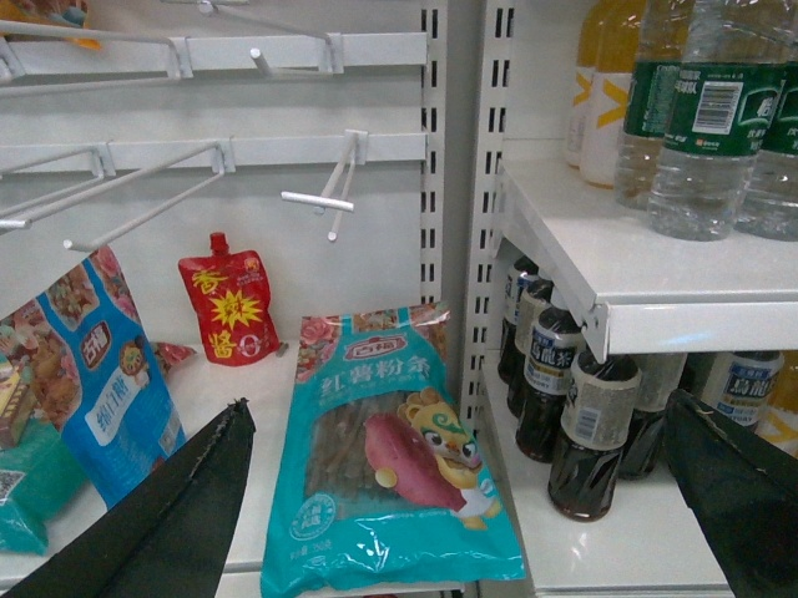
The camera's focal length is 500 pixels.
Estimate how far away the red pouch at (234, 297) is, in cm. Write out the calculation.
True size: about 9.1 cm
Edge pixels: (195, 309), (268, 287)
Apparent size = sqrt((268 - 195)^2 + (309 - 287)^2) = 76 px
Depth = focal length * true size / apparent size = 500 * 9.1 / 76 = 59.9 cm
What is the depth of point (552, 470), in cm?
50.9
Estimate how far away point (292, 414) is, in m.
0.538
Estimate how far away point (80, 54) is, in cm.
48.8
